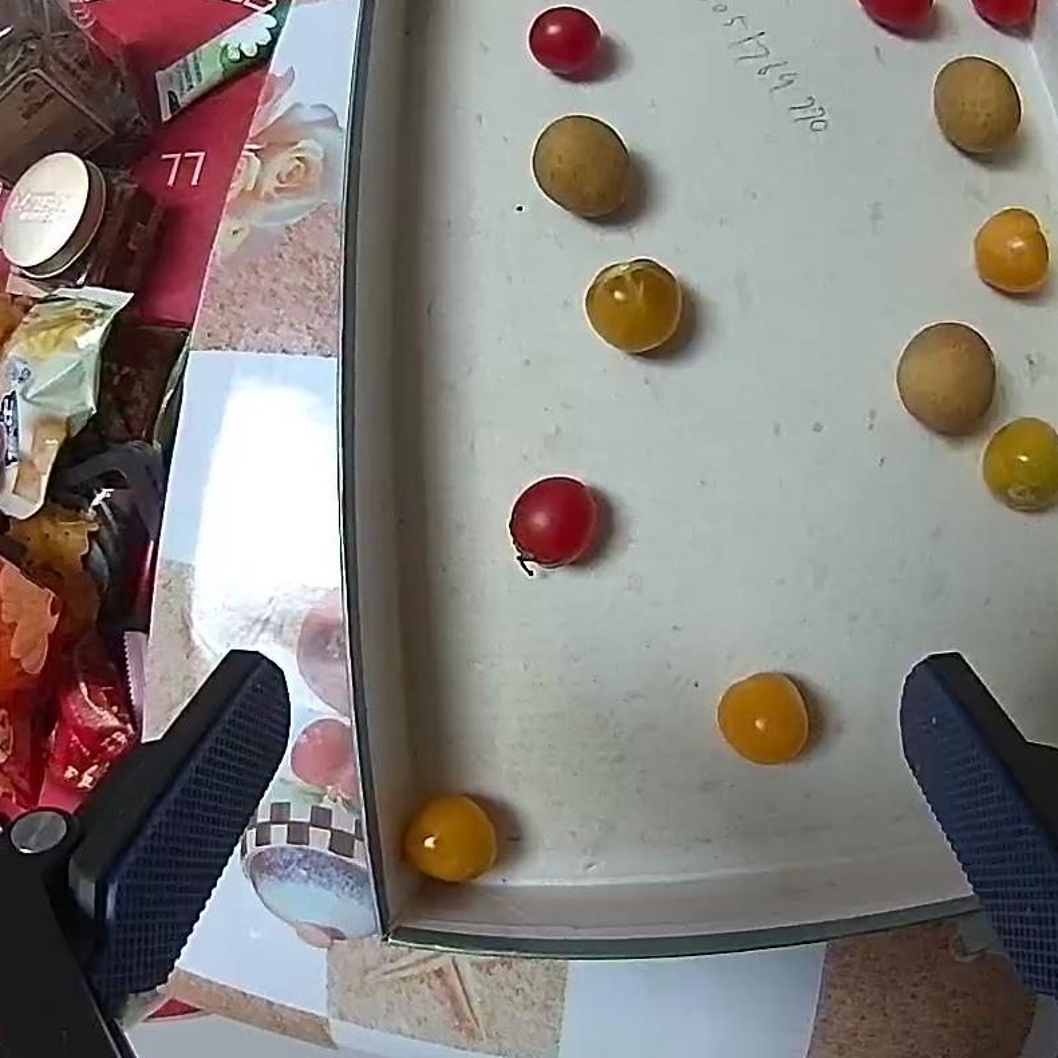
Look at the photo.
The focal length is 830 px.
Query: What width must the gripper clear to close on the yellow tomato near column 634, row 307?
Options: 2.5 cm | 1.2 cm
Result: 2.5 cm
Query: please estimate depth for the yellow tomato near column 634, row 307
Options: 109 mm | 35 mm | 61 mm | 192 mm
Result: 192 mm
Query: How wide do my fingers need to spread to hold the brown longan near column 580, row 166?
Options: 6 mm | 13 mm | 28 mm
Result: 28 mm
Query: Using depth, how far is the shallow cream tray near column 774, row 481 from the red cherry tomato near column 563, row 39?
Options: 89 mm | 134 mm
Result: 134 mm
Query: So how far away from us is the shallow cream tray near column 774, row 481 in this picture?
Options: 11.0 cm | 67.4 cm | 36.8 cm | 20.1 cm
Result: 20.1 cm
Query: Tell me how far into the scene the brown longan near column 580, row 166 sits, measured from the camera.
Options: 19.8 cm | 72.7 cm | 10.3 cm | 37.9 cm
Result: 19.8 cm
